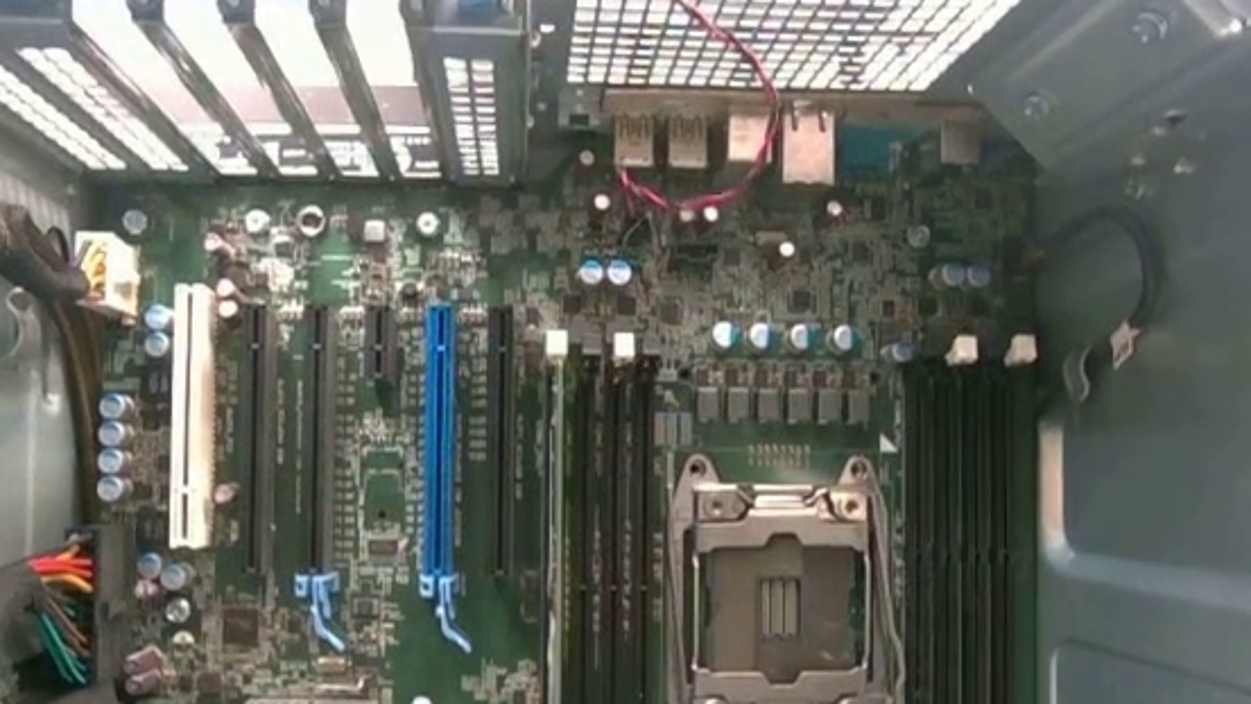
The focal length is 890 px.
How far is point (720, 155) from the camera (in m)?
0.294
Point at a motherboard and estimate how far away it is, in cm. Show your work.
Pixel: (528, 494)
Edge pixels: (139, 548), (1030, 545)
Span in pixels = sqrt((1030 - 139)^2 + (548 - 545)^2) = 891 px
Real span ≈ 30.4 cm
Distance = focal length * real span / span in pixels = 890 * 30.4 / 891 = 30.4 cm
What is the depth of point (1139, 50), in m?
0.207
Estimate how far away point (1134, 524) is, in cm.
26.4
